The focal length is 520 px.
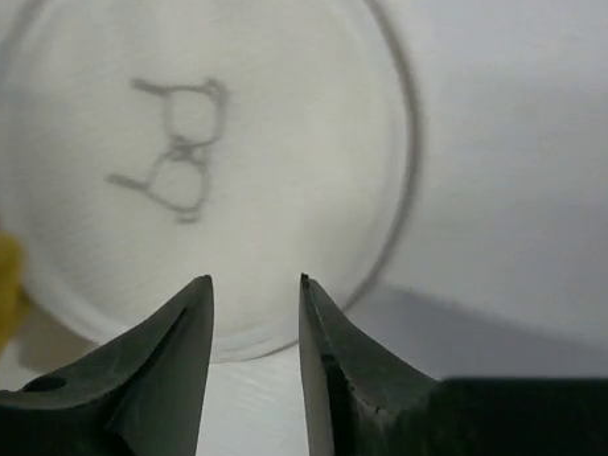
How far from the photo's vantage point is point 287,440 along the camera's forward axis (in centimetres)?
20.2

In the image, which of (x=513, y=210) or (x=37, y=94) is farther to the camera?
(x=37, y=94)

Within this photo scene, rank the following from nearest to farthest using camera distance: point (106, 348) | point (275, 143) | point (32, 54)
point (106, 348)
point (275, 143)
point (32, 54)

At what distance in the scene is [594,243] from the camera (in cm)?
16.8

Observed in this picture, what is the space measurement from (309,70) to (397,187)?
0.167 ft

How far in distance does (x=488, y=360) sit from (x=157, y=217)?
131mm

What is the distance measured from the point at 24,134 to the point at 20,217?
3.6cm

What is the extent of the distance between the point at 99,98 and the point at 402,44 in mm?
116

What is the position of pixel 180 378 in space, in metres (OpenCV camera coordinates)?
(-0.026, 0.032, 0.107)

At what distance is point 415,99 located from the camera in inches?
6.96

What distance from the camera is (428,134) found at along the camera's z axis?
0.580ft

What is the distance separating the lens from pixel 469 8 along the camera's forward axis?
0.170 m

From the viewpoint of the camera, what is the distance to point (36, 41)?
0.681 feet

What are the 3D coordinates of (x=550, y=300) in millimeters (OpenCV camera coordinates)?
(80, 24, 173)

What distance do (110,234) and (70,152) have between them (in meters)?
0.037

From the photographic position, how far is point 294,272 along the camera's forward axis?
0.192 meters

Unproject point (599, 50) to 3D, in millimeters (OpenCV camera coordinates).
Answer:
(89, -54, 162)

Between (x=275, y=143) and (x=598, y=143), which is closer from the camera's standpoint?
(x=598, y=143)

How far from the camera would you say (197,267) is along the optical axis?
201 mm

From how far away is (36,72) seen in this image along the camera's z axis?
20.8 centimetres

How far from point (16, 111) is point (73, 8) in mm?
50

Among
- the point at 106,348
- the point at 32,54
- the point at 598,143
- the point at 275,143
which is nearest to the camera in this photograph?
the point at 106,348

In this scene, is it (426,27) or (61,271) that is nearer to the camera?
(426,27)
